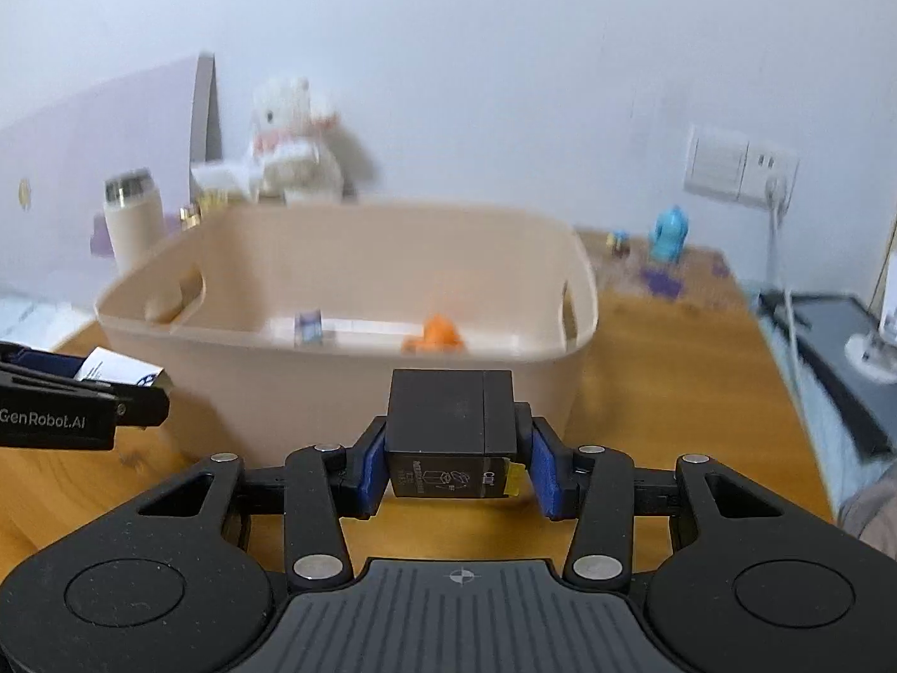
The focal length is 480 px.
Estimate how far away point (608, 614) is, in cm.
4.7
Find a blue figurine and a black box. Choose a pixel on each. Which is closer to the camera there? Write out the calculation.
Blue figurine: pixel (673, 224), depth ≈ 56.3 cm
Black box: pixel (451, 422), depth ≈ 12.8 cm
Depths: 12.8 < 56.3
Closer: black box
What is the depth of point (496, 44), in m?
0.576
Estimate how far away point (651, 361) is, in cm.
39.7
